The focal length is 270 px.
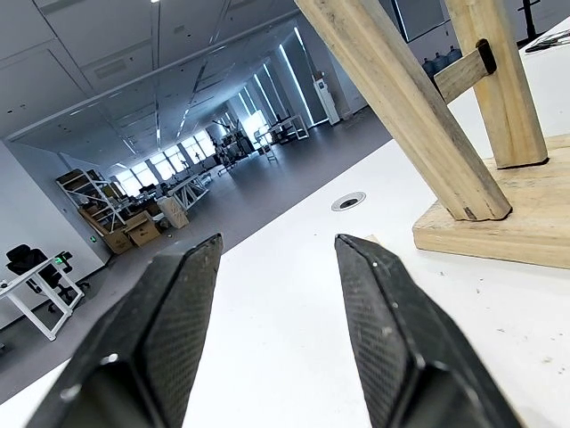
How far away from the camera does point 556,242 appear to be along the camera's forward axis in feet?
0.572

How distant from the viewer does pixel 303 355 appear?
8.66 inches

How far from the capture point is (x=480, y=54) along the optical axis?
0.762 feet

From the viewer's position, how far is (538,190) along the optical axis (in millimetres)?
217

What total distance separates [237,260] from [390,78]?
0.345 metres

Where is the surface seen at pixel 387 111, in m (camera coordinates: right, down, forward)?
(0.075, -0.086, 0.198)

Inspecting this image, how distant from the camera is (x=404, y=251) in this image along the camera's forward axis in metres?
0.273

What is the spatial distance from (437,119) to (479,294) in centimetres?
12.7

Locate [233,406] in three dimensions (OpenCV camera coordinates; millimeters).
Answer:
(-40, 138, 209)

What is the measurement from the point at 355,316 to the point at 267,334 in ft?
0.671

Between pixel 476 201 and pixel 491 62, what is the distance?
0.430 feet

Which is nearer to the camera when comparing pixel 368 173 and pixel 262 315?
pixel 262 315

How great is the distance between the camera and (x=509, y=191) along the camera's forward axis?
233 mm

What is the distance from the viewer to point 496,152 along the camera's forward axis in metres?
0.266

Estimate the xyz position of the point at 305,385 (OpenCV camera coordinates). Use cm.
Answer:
(1.4, 11.4, 19.6)

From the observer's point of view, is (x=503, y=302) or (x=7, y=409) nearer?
(x=503, y=302)

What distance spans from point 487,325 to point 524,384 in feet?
0.129

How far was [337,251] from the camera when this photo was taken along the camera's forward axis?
96mm

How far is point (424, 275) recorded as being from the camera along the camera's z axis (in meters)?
0.233

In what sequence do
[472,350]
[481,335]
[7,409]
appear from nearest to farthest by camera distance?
[472,350] < [481,335] < [7,409]

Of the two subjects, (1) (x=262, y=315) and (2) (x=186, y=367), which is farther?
(1) (x=262, y=315)

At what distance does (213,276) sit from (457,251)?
0.223m

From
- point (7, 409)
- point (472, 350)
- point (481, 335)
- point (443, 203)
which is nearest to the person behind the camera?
point (472, 350)
